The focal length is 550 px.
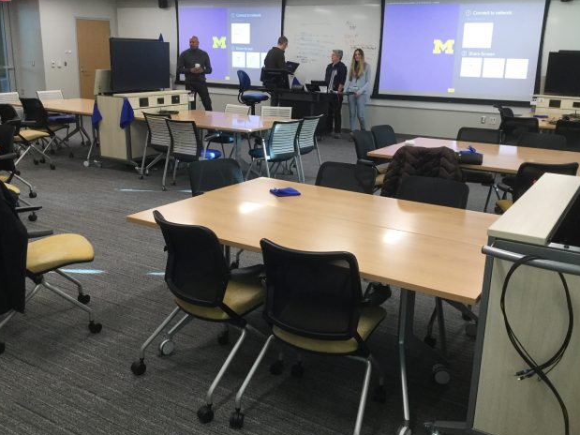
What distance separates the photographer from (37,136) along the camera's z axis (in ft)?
22.5

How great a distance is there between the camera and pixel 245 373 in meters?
2.76

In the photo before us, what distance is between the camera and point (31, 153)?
803 cm

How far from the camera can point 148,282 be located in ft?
12.5

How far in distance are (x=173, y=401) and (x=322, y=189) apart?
1.63m

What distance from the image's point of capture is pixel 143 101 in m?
7.22

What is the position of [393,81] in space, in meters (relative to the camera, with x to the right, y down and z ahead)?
(1.93, -2.55, 10.26)

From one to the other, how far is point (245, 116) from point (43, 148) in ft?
10.3

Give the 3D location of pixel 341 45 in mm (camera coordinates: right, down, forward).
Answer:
(997, -3328, 10596)

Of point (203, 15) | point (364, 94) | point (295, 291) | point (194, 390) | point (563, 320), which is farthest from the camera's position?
point (203, 15)

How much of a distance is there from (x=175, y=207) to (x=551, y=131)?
6.09 m

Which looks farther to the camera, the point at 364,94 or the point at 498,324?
the point at 364,94

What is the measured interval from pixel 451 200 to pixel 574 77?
626 cm

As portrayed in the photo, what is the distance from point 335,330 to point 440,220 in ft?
3.44

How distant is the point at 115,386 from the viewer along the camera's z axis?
2624mm

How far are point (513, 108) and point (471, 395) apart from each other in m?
8.25

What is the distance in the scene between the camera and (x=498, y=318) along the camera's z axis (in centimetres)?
197

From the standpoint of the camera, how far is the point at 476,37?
936 cm

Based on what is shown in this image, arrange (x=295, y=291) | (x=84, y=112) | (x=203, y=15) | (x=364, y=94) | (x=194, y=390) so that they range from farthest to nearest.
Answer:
(x=203, y=15), (x=364, y=94), (x=84, y=112), (x=194, y=390), (x=295, y=291)

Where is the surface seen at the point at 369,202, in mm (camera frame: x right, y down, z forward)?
(477, -93, 3287)

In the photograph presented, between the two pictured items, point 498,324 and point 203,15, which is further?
point 203,15

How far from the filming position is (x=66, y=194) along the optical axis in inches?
237

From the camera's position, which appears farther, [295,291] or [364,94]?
[364,94]
